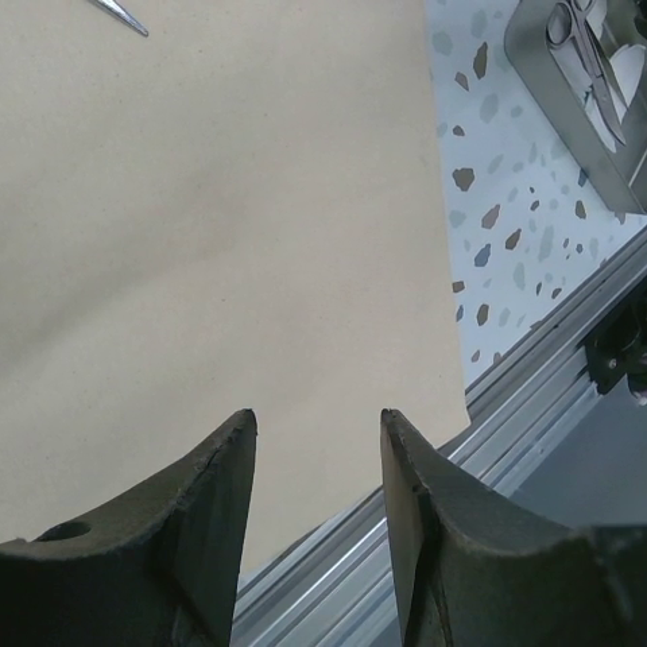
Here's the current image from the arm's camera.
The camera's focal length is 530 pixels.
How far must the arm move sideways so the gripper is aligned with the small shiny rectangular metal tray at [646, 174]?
Right: 0.262 m.
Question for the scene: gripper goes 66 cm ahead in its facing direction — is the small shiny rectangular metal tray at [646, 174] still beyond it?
No.
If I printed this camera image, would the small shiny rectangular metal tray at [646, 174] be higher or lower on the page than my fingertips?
Higher.
